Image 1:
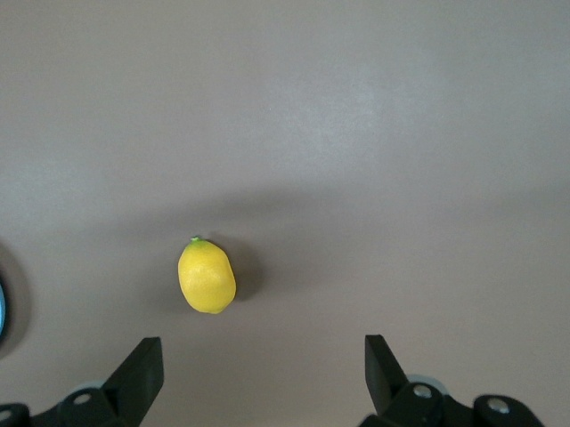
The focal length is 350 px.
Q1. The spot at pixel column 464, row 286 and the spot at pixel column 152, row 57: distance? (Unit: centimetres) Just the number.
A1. 47.7

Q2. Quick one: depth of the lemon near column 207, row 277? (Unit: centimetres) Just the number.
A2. 38.3

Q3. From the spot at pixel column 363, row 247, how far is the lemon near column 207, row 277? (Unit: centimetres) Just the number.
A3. 19.4

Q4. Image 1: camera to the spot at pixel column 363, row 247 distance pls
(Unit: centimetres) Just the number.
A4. 43.5

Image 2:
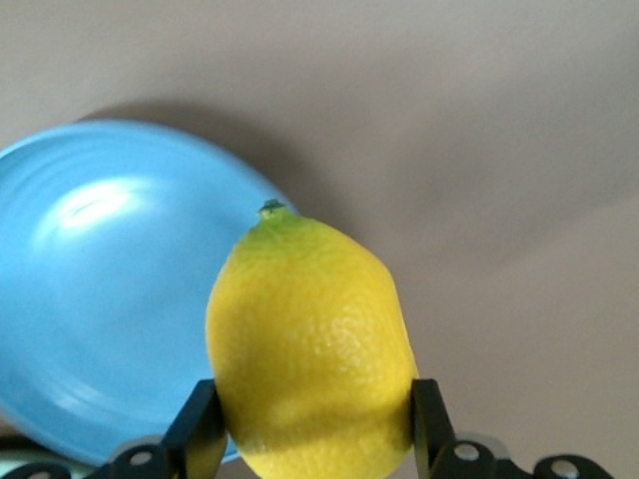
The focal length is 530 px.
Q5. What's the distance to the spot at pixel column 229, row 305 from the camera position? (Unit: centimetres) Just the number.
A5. 15.1

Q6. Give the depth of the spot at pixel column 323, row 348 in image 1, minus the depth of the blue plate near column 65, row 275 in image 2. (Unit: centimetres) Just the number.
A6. 17.0

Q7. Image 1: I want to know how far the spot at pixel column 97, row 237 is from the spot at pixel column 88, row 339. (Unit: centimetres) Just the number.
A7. 14.3

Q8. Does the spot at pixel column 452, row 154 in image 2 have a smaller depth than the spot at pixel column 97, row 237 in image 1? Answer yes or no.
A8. Yes.

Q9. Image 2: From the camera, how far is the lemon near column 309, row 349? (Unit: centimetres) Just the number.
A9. 14.0

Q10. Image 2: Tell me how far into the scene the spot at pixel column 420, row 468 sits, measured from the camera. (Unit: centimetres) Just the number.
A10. 13.6

